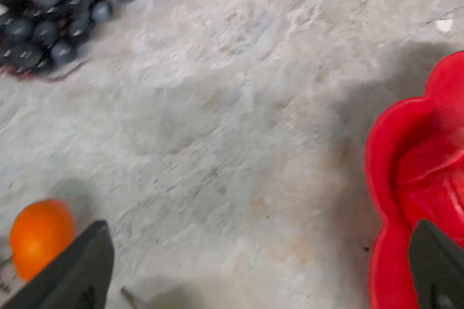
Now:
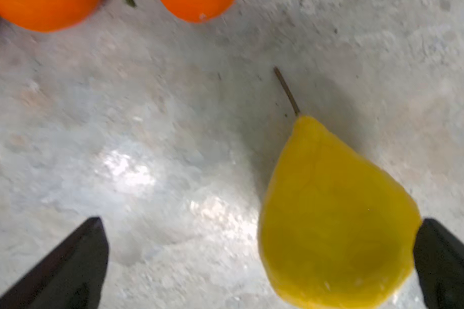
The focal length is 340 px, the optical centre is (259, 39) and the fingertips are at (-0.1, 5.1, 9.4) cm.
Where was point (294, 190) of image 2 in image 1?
out of view
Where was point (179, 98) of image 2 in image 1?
out of view
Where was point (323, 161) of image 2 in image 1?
out of view
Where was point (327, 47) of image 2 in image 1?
[154, 255]
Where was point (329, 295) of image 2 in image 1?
out of view
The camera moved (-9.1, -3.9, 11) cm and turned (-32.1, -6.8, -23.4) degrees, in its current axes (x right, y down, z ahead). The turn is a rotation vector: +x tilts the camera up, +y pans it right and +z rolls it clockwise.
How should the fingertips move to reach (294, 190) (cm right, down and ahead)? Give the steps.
Same point in image 1: out of view, so can't triangulate
Depth ≈ 11.4 cm
Right of the camera ≈ 1.2 cm
Down from the camera ≈ 4.7 cm
Offset = (right, down, depth) - fingertips = (1.2, 4.7, 11.4) - (-0.1, 5.1, 9.4) = (1.3, -0.4, 2.0) cm
Between the fingers? no
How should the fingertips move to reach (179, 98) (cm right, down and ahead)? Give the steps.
Same point in image 1: out of view, so can't triangulate
Depth ≈ 14.9 cm
Right of the camera ≈ -3.5 cm
Down from the camera ≈ 2.4 cm
Offset = (right, down, depth) - fingertips = (-3.5, 2.4, 14.9) - (-0.1, 5.1, 9.4) = (-3.4, -2.7, 5.5) cm
Between the fingers? no
